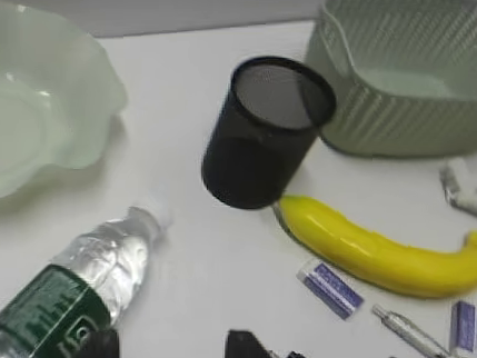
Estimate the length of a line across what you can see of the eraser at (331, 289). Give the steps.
Real size ≈ 4.9 cm
Edge pixels: (305, 266), (354, 310)
Apparent size = √((354 − 305)² + (310 − 266)²) = 66 px
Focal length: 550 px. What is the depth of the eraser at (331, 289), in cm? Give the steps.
Distance = focal length × real size ÷ apparent size = 550 × 4.9 ÷ 66 = 40.8 cm
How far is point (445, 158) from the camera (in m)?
0.55
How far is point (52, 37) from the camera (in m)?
0.48
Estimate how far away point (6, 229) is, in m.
0.42
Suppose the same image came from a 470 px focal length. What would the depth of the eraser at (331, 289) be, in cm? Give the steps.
Distance = focal length × real size ÷ apparent size = 470 × 4.9 ÷ 66 = 34.9 cm
